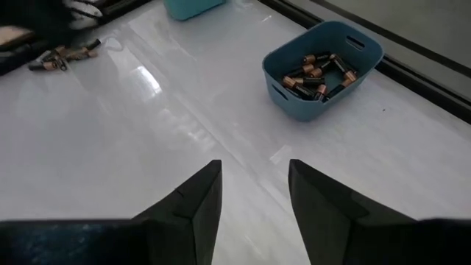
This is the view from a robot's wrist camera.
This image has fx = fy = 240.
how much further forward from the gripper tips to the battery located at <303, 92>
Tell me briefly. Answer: Something like 252 mm.
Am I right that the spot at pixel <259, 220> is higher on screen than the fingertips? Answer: No.
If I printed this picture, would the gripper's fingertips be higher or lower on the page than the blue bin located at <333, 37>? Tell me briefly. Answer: The gripper's fingertips are lower in the picture.
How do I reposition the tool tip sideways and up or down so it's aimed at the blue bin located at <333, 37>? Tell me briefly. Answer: 143 mm to the right and 64 mm up.
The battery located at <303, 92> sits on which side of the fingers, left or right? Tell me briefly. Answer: That's right.
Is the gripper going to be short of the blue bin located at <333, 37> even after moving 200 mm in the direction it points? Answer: Yes.
